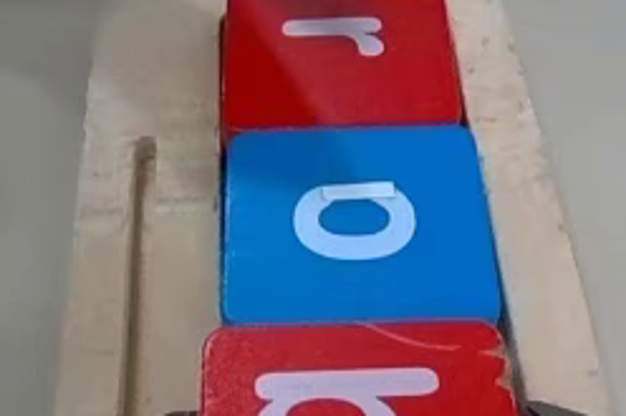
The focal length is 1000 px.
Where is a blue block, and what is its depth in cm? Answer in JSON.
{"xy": [352, 223], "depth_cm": 11.3}
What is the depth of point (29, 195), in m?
0.133
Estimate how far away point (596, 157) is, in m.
0.133
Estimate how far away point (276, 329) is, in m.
0.099
